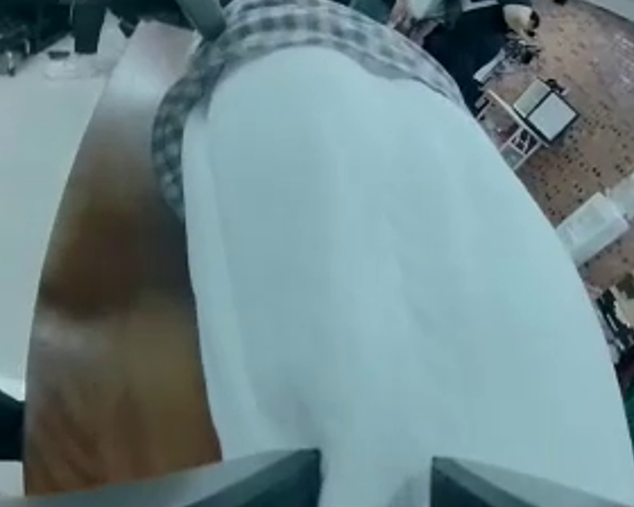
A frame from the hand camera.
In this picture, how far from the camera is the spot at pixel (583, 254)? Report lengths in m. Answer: 2.31 meters
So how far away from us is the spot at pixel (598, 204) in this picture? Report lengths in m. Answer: 2.15 meters
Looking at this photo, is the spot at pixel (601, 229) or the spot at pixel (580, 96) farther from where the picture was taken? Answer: The spot at pixel (580, 96)
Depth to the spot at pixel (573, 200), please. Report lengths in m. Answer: 2.73 meters
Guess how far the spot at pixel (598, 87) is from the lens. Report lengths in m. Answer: 2.66 meters
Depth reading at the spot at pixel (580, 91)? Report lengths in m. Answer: 2.86 meters
